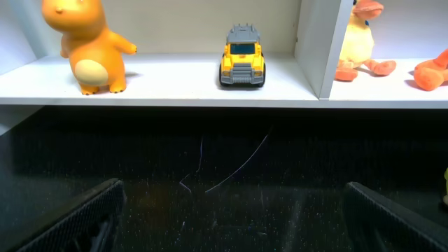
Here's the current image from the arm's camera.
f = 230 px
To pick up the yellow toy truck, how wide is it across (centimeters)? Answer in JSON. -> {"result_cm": 5.5}
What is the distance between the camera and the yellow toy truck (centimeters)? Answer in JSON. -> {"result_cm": 29.3}
